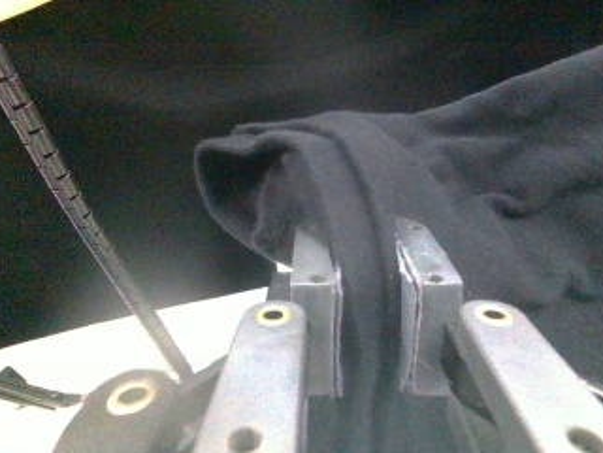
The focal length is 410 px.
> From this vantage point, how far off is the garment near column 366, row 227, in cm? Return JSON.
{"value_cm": 9.4}
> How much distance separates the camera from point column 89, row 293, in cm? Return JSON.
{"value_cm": 119.1}
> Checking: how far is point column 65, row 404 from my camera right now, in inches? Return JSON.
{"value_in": 46.0}
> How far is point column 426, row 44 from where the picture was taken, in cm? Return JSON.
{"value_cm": 98.6}
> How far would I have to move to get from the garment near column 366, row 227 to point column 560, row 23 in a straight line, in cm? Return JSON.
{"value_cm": 126.7}
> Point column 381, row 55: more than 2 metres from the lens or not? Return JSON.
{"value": false}
